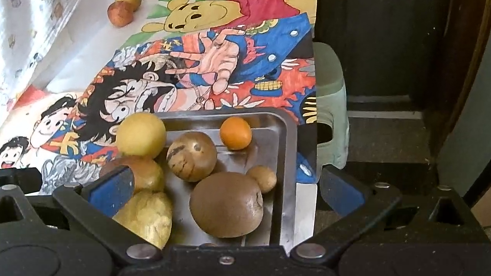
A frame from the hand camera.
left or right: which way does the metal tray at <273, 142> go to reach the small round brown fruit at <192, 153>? left
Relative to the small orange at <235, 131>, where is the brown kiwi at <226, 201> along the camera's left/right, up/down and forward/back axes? left 0.9 cm, then down 4.7 cm, then back 7.3 cm
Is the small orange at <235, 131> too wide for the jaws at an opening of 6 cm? nope
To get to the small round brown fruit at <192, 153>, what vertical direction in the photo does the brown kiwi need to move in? up
